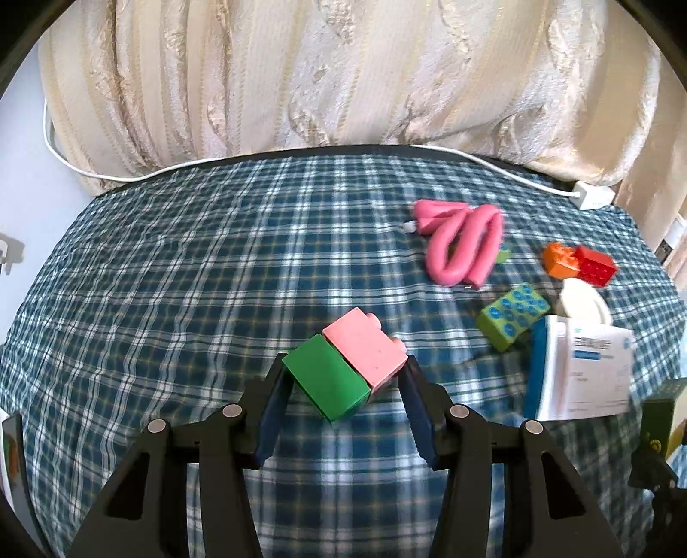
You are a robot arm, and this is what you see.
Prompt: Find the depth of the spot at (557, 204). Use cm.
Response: Around 29.7 centimetres.

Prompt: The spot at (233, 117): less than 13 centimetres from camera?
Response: No.

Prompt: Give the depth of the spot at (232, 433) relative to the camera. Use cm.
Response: That's 6.5 centimetres.

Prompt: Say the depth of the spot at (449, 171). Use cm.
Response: Roughly 32.3 centimetres.

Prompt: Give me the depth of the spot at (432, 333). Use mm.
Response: It's 162 millimetres away.

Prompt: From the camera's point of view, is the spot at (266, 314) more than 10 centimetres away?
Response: Yes.

